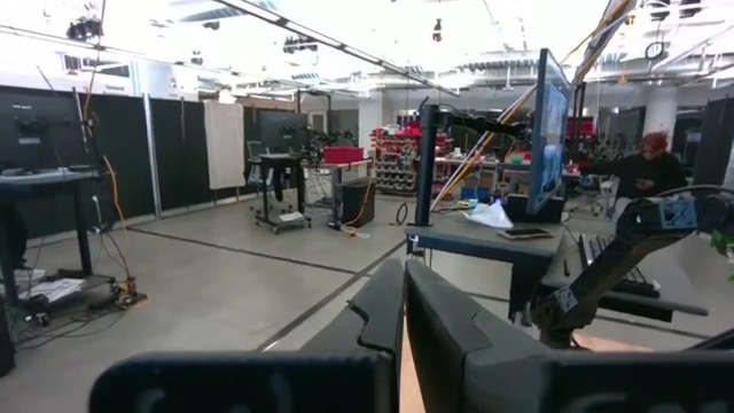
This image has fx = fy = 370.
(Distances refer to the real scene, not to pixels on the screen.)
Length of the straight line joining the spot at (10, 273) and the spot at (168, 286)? 0.95 m
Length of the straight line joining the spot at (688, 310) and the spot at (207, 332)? 2.40 m
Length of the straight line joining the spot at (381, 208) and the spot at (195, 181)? 2.77 m
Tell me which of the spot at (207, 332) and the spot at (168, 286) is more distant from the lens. The spot at (168, 286)
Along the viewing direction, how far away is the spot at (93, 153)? 2.70 m
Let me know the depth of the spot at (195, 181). 5.46 m
